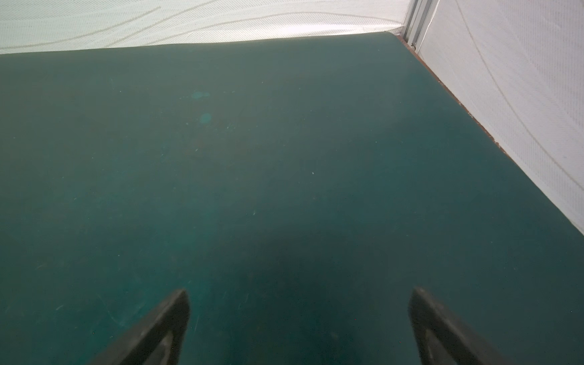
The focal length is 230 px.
Operator: Range to the spot at pixel x=333, y=93? Give it in cm. Number only.
Robot: 28.7
Operator: quick q: the spot at pixel x=183, y=87 under 50 cm from the cam?
Robot: yes
Operator: How far does the spot at pixel x=84, y=102 lie from the point of view of this shot? Give it in cm. Number only.
Robot: 26.8
